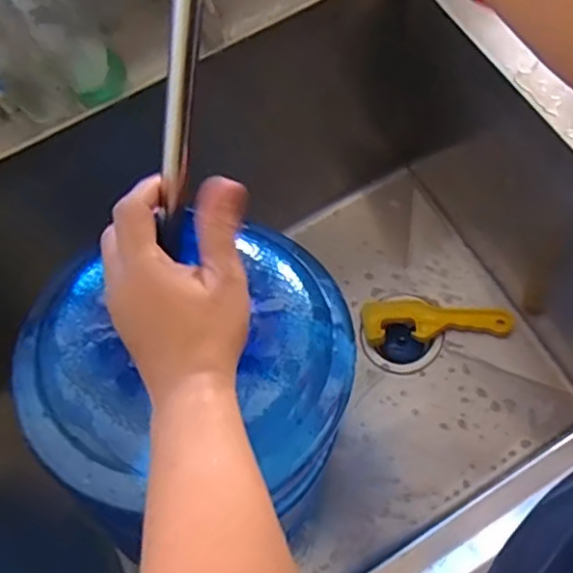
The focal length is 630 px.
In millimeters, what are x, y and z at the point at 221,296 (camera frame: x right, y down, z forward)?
(-36, 6, 367)

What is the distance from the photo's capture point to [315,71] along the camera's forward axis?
83.6cm

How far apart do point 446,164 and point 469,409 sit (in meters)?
0.353

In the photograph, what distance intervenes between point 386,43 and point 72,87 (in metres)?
0.394

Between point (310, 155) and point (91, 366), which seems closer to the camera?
point (91, 366)

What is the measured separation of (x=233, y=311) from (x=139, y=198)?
0.085m

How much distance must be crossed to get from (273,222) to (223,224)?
2.086 ft

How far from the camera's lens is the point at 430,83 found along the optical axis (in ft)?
2.678

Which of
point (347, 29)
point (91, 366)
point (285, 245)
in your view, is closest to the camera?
point (91, 366)

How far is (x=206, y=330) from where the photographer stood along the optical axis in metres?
0.361

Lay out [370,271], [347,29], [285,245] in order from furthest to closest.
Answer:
[370,271] → [347,29] → [285,245]

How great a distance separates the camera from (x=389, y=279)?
0.895 m

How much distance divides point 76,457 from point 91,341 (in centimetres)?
7.9

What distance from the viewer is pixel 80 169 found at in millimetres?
903

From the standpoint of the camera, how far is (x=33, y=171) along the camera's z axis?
88.5 cm

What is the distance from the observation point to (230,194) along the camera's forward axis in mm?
372

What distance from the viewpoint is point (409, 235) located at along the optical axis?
956 mm

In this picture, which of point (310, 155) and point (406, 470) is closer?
point (406, 470)

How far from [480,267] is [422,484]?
0.305 meters

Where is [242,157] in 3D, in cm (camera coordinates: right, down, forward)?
(-6.2, -19.1, 93.9)

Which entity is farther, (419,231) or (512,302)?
(419,231)

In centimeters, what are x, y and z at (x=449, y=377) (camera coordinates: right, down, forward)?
(21.9, 12.2, 82.7)

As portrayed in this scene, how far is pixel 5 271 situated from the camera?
0.913 meters
